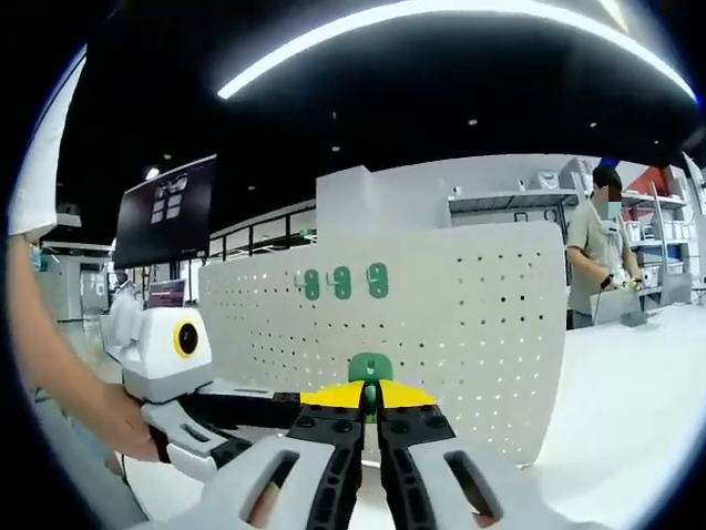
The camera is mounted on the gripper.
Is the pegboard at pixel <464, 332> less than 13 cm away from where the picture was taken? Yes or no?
No.
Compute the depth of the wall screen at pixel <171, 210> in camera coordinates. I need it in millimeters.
Roughly 629 mm.
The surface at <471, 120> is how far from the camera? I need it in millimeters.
Roughly 1940 mm.
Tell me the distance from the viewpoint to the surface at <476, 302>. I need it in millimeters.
Roughly 248 mm.
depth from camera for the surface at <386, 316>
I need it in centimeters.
Roughly 29 cm.
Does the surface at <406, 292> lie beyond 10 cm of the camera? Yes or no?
Yes.
